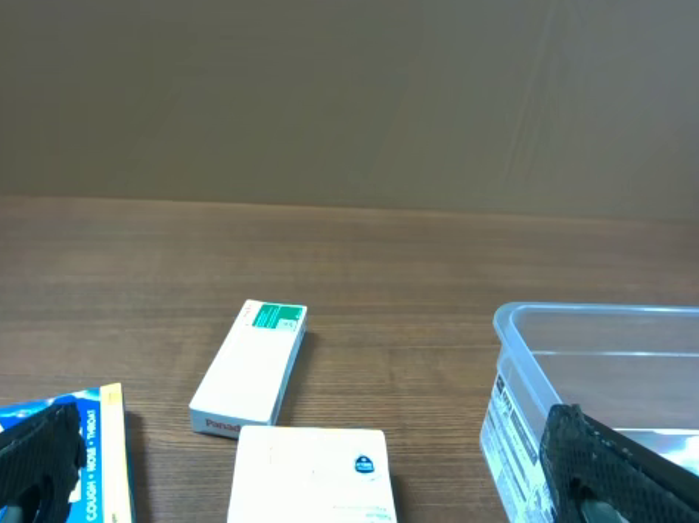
Question: gripper close to the white box near (241,392): should it move right or left to back off?
Answer: right

Question: Which way, left or right, should the white box near (241,392) be dragged across the image to reach the container near (670,370)?
Answer: right

Question: Would going 0.07m forward take the gripper's fingertips beyond the container near (670,370)?
Answer: No

